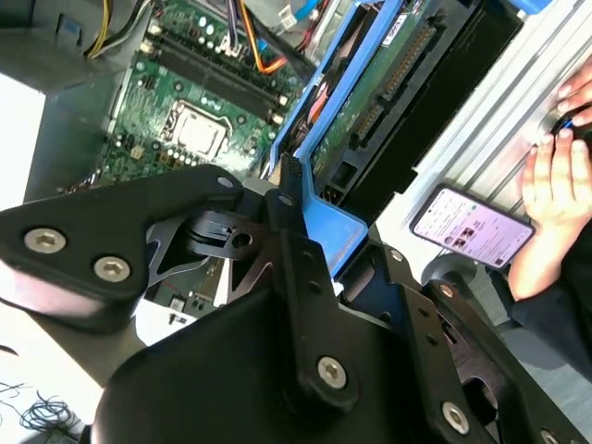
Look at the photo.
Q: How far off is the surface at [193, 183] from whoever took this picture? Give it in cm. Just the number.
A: 10.1
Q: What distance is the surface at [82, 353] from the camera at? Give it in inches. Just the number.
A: 2.4
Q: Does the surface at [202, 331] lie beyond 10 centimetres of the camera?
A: nope
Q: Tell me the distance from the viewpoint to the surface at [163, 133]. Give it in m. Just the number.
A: 0.418
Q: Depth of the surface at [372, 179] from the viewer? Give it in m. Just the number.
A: 0.134
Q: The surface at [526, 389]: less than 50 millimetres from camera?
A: nope
